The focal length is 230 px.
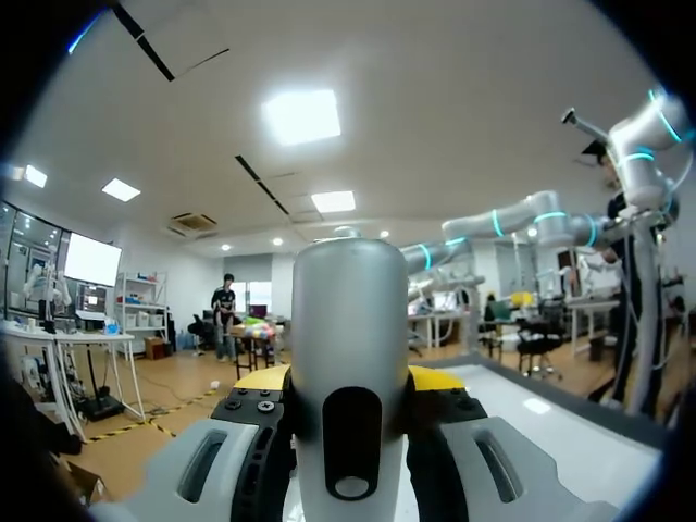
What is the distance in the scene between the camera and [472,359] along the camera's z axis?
0.751 metres

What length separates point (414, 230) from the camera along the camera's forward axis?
4.642 metres

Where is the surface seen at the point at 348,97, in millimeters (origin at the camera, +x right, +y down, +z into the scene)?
(-42, -1446, 1547)

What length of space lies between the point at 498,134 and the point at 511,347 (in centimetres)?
297.9

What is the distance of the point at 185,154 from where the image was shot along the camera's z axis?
179.6cm

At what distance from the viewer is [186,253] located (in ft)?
14.262

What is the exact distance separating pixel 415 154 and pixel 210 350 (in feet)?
17.497

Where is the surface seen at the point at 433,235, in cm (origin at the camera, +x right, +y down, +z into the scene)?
(181.4, -76.5, 499.5)

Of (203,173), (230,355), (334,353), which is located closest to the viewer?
(334,353)

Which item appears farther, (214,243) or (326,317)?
(214,243)

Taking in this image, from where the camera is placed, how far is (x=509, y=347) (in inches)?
110.99

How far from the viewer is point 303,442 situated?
0.239 feet

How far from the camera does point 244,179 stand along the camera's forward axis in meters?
2.582

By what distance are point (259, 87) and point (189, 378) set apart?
340.8cm

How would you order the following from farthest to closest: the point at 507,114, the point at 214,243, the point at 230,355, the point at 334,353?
the point at 214,243, the point at 230,355, the point at 507,114, the point at 334,353

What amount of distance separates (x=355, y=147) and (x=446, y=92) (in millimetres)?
1142

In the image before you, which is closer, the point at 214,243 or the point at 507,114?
the point at 507,114

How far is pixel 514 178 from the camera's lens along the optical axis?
8.591 feet

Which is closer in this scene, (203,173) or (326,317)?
(326,317)

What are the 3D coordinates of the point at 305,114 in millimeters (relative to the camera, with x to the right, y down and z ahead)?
(-415, -1323, 1623)

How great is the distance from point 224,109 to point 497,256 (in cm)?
550.5

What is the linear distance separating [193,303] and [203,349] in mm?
1105

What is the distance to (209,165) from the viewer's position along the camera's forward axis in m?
2.116
